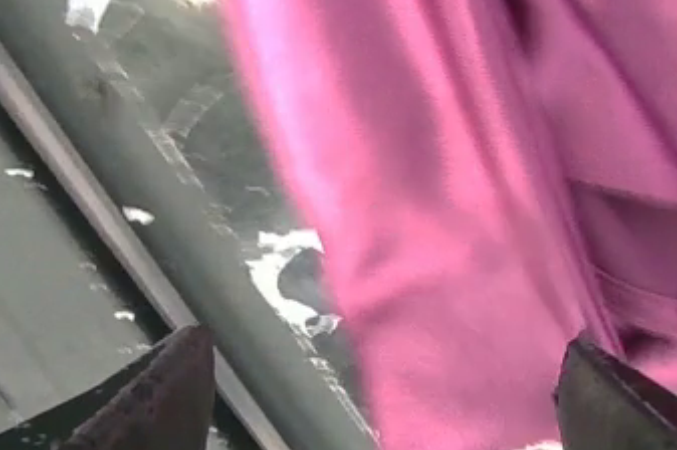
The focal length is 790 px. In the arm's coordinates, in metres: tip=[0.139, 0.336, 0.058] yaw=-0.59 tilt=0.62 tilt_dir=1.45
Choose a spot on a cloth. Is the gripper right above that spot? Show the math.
Cloth: at (629, 51)
Where the gripper would land: (419, 294)
Error right in the picture ≈ 0.041 m
Error up in the picture ≈ 0.053 m
Picture right, in the arm's axes = (cos(yaw), sin(yaw)) = (cos(-0.59), sin(-0.59)) = (0.831, -0.556)
Picture up, in the arm's axes = (-sin(yaw), cos(yaw)) = (0.556, 0.831)
Move = error right × picture right + error up × picture up = 0.041 × (0.831, -0.556) + 0.053 × (0.556, 0.831) = (0.064, 0.021) m
Target = tip + move = (0.139, 0.336) + (0.064, 0.021) = (0.203, 0.357) m
Distance to move = √(0.064² + 0.021²) = 0.067 m
Lined up (within 0.02 m)? 0.067 ≥ 0.02, so no
